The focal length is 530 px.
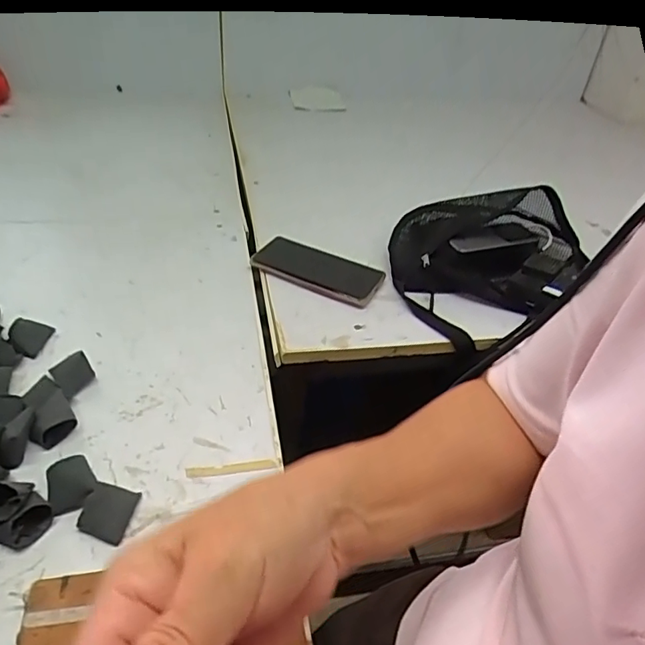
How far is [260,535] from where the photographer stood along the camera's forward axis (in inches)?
7.08

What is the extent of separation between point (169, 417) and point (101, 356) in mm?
107

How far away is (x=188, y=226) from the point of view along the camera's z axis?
2.281 ft

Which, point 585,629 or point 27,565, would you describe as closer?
point 585,629

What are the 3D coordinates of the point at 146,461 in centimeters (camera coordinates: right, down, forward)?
(-15.0, 11.8, 45.5)

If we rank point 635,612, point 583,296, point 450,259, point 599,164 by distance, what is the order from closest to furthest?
point 635,612 < point 583,296 < point 450,259 < point 599,164

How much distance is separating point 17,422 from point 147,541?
323mm

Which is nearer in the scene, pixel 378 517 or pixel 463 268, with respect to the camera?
pixel 378 517

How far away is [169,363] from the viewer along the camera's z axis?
0.541 meters

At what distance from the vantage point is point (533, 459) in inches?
12.63

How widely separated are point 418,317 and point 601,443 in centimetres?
40.6

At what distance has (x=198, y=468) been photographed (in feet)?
1.488

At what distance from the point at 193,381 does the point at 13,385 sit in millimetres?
166

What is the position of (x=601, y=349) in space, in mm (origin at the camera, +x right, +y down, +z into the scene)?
(129, 13, 247)

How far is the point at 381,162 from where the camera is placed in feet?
3.733

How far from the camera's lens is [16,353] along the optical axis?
0.521m

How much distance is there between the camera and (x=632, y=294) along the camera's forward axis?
0.773 feet

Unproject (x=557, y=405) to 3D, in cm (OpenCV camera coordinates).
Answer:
(13.2, 4.7, 29.9)

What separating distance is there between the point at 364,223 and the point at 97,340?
2.226ft

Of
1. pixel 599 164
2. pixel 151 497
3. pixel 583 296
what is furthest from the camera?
pixel 599 164

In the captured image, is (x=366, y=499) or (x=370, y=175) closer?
(x=366, y=499)

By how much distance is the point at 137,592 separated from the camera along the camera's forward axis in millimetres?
170

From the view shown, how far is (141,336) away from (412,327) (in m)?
0.301
